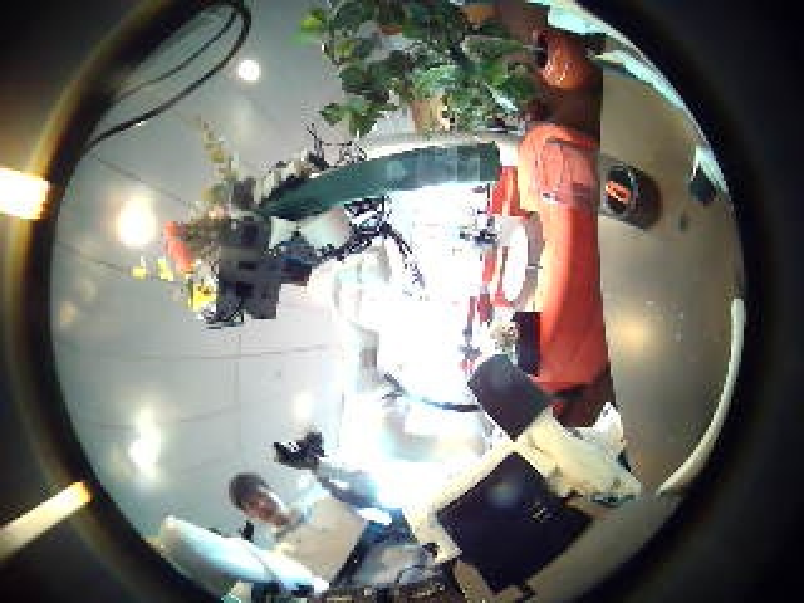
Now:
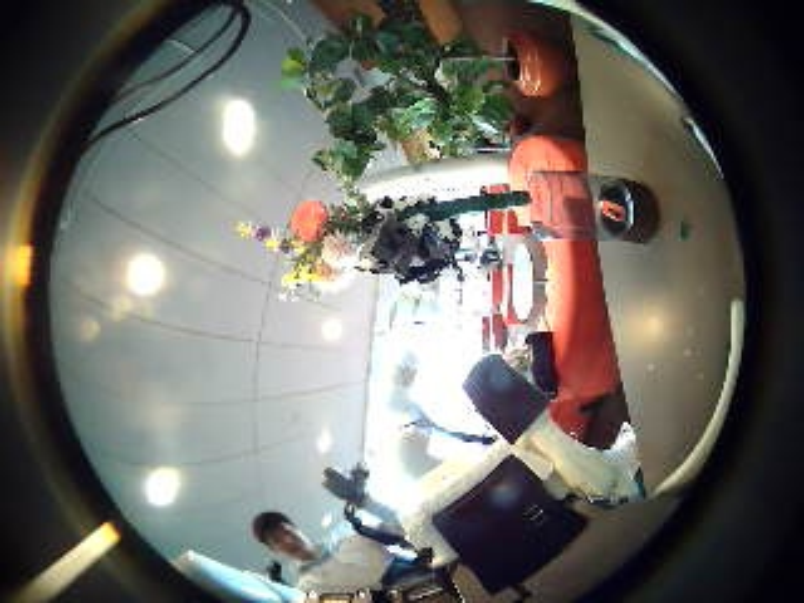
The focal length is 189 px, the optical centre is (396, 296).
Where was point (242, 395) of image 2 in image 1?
[226, 351]
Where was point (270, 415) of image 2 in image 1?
[253, 373]
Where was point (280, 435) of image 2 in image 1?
[262, 394]
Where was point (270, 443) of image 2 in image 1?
[251, 401]
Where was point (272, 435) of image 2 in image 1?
[254, 393]
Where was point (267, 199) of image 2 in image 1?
[266, 151]
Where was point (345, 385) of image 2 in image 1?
[329, 347]
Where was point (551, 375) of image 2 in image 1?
[534, 354]
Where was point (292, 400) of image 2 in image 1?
[276, 358]
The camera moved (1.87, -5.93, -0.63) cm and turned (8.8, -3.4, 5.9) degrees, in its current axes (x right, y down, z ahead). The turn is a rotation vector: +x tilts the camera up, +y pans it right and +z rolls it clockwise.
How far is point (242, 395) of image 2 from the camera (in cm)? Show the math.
Same point in image 1: (226, 351)
Lens distortion: too large to triangulate
Depth ≈ 127.4 cm
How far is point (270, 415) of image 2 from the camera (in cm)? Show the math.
Same point in image 1: (253, 373)
Lens distortion: too large to triangulate
Depth ≈ 148.3 cm
